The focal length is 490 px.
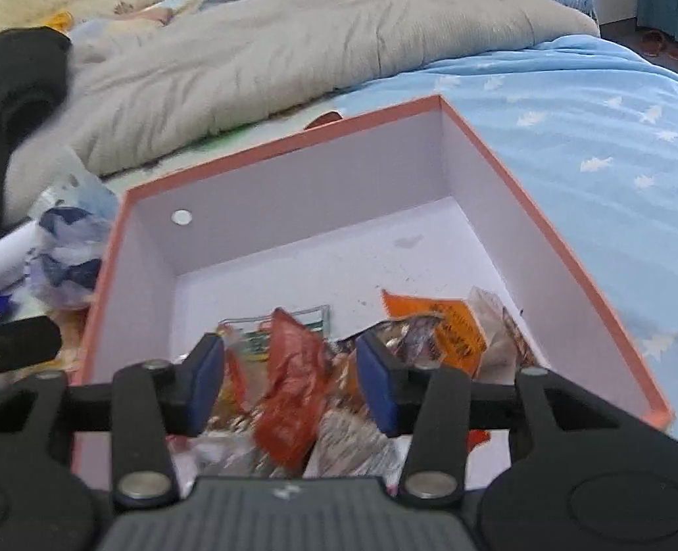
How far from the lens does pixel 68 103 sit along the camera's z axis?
668 mm

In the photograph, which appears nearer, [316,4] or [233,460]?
[233,460]

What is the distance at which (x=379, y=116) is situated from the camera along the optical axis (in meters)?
0.41

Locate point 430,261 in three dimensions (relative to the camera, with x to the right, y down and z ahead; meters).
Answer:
(0.082, -0.012, 0.434)

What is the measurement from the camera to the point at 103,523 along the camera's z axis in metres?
0.05

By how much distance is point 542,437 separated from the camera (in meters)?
0.07

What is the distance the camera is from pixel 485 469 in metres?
0.28

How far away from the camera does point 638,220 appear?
0.41 meters

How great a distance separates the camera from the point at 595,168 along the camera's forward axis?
468 mm

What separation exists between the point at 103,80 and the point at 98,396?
793mm

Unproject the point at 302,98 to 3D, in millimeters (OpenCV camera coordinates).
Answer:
(-49, -251, 663)

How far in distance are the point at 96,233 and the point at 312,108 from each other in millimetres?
371

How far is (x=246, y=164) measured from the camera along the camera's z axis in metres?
0.42

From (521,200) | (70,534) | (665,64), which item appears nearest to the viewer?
(70,534)

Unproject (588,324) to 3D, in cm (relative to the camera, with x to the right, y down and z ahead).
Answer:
(13.9, 2.9, 24.6)

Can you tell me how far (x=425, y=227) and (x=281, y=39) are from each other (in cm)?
44.3

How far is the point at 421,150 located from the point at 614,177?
8.54 inches

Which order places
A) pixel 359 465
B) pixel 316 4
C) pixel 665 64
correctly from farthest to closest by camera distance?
1. pixel 665 64
2. pixel 316 4
3. pixel 359 465

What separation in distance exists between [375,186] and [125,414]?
40.8 centimetres

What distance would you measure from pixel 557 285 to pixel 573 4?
4.500 feet

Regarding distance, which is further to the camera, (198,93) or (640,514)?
(198,93)

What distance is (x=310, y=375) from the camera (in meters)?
0.33
